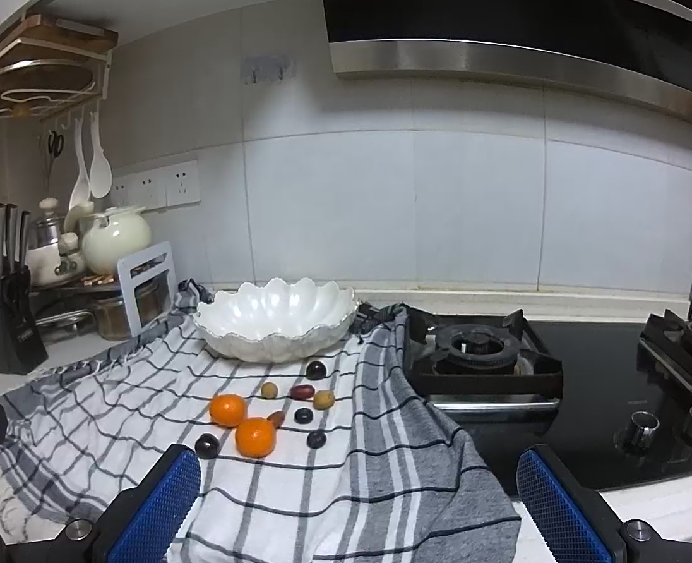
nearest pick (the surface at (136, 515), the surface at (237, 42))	surface at (136, 515)
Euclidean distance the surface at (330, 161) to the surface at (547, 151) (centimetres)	42.7
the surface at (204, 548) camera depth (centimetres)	25.7
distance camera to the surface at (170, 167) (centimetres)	77.2
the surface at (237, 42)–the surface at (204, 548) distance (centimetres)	84.4
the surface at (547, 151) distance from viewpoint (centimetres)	66.3
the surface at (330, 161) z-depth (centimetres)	73.2
